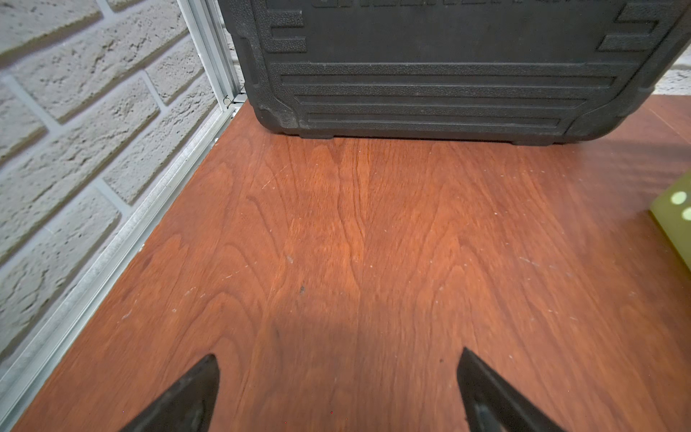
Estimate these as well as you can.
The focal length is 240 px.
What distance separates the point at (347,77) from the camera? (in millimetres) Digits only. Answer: 221
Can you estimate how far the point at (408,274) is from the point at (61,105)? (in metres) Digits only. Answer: 0.315
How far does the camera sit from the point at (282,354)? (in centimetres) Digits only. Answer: 15.5
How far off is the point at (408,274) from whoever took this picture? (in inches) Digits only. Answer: 7.2
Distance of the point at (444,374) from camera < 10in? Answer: Yes.
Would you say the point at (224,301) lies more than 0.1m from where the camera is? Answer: Yes.
